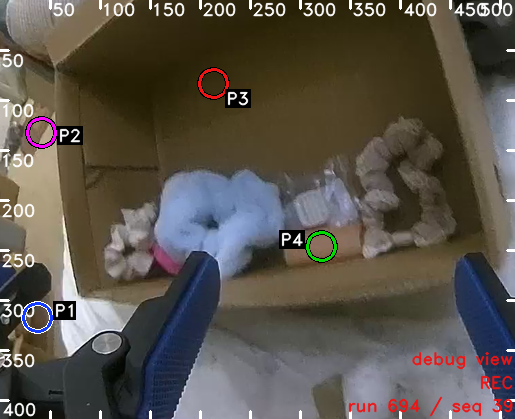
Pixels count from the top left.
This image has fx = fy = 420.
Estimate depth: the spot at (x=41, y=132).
2.142 m
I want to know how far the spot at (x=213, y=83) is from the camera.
0.333 m
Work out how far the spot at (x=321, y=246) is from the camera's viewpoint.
0.253 m
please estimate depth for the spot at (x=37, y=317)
1.539 m
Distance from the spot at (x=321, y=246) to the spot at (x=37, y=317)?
1.667 m
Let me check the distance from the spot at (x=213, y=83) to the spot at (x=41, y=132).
2.194 m
